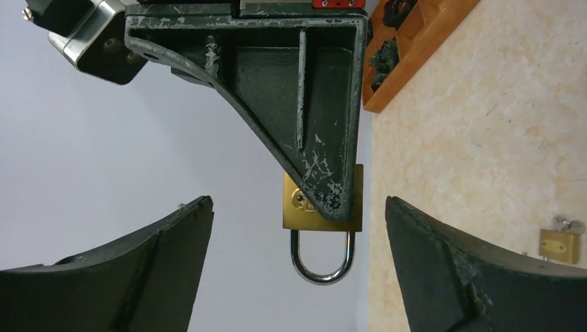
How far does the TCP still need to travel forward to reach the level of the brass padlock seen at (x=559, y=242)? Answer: Estimated 63 mm.
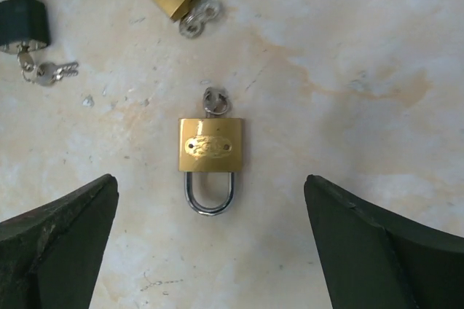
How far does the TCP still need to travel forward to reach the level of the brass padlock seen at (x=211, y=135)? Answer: Estimated 37 mm.
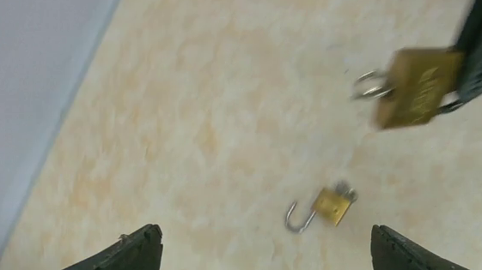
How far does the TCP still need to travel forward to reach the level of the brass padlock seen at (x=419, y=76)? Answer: Estimated 56 mm.
